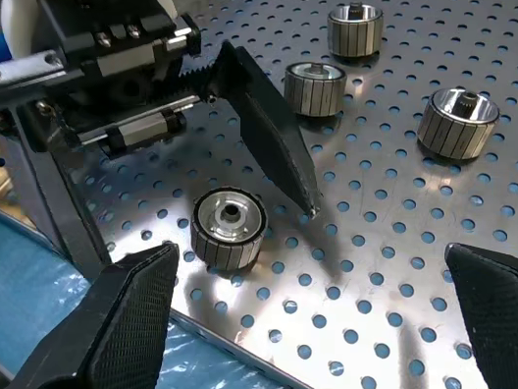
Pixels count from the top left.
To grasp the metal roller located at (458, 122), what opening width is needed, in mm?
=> ~32 mm
